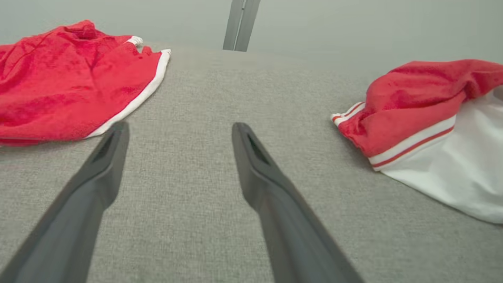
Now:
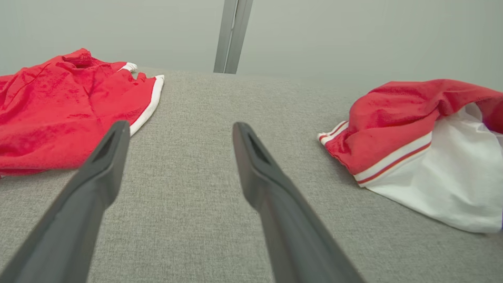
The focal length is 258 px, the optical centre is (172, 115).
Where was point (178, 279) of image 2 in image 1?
[177, 258]
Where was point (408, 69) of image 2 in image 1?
[427, 54]
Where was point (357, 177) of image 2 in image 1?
[372, 160]
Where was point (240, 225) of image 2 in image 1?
[245, 205]
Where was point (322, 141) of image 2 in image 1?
[336, 122]
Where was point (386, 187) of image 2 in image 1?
[402, 172]
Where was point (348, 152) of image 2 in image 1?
[364, 133]
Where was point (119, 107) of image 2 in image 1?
[122, 81]
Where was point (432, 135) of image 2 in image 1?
[455, 118]
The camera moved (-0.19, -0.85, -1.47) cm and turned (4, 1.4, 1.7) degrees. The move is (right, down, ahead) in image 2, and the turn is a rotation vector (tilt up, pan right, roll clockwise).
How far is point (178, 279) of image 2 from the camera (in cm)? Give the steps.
In image 1: (177, 258)
Lens distortion: small
With the camera's turn undone = (177, 258) rotated by (-4, -1.4, -1.7) degrees = (175, 282)
Disparity in x = 175 - 178 = -3 px, too small to triangulate
Estimated depth ~ 18.0 cm
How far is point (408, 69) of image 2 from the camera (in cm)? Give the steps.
In image 1: (427, 54)
Lens distortion: too large to triangulate
Estimated depth ~ 79.2 cm
